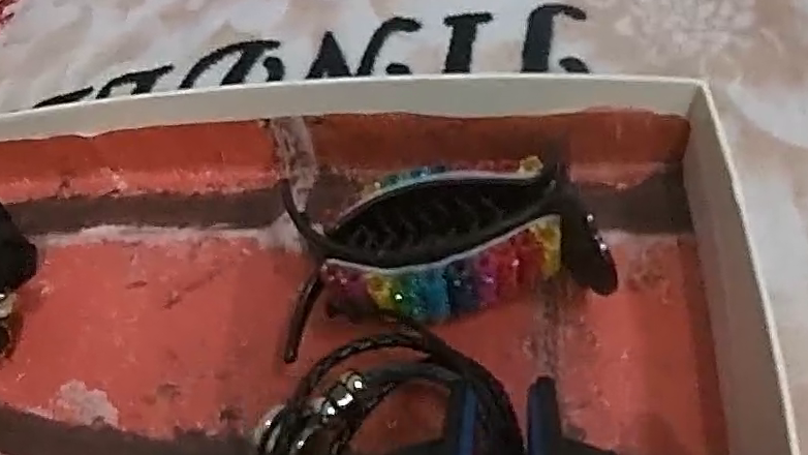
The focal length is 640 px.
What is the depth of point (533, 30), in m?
0.23
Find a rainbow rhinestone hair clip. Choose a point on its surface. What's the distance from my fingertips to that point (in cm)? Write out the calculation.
Where the fingertips would meet: pixel (502, 405), depth ≈ 12.9 cm
Rainbow rhinestone hair clip: pixel (440, 244), depth ≈ 14.6 cm
Forward = object depth - fingertip depth = 14.6 - 12.9 = 1.7 cm
Right of the fingertips ≈ -1.4 cm
Down from the fingertips ≈ -3.3 cm
Distance = √(forward² + right² + down²) = √(1.7² + (-1.4)² + (-3.3)²) = 4.0 cm
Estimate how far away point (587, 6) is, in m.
0.24
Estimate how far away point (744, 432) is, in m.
0.13
